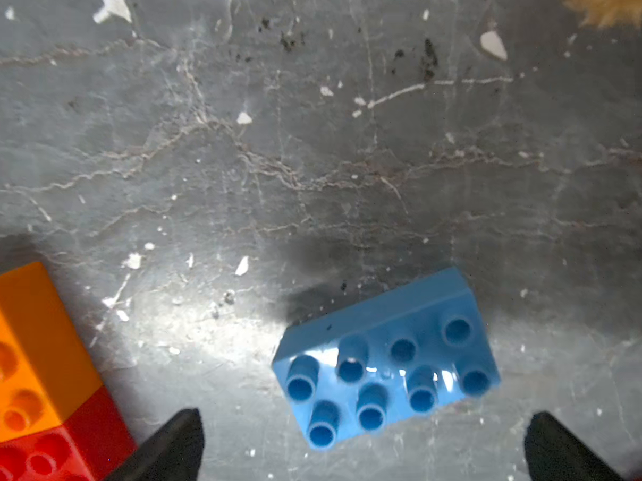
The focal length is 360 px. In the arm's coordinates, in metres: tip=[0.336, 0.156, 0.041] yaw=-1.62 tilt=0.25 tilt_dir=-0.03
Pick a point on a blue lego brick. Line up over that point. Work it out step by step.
Blue lego brick: at (396, 354)
Going straight down, the gripper lands at: (373, 406)
Error right in the image ≈ 0.006 m
Error up in the image ≈ 0.014 m
Image right, in the arm's axes = (cos(yaw), sin(yaw)) = (cos(-1.62), sin(-1.62)) = (-0.049, -0.999)
Image up, in the arm's axes = (-sin(yaw), cos(yaw)) = (0.999, -0.049)
Move = error right * image right + error up * image up = 0.006 * (-0.049, -0.999) + 0.014 * (0.999, -0.049) = (0.014, -0.007) m
Goal = tip + move = (0.336, 0.156) + (0.014, -0.007) = (0.350, 0.149) m
Length of the move = sqrt(0.014^2 + (-0.007)^2) = 0.016 m
Lined up to begin with (within 0.02 m)? 0.016 < 0.02, so yes
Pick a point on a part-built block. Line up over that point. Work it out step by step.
Part-built block: at (45, 467)
Going straight down, the gripper lands at: (373, 406)
Error right in the image ≈ -0.109 m
Error up in the image ≈ -0.029 m
Image right, in the arm's axes = (cos(yaw), sin(yaw)) = (cos(-1.62), sin(-1.62)) = (-0.049, -0.999)
Image up, in the arm's axes = (-sin(yaw), cos(yaw)) = (0.999, -0.049)
Move = error right * image right + error up * image up = -0.109 * (-0.049, -0.999) + (-0.029) * (0.999, -0.049) = (-0.024, 0.110) m
Goal = tip + move = (0.336, 0.156) + (-0.024, 0.110) = (0.312, 0.266) m
Length of the move = sqrt((-0.024)^2 + 0.110^2) = 0.113 m
Lined up to begin with (within 0.02 m)? 0.113 >= 0.02, so no
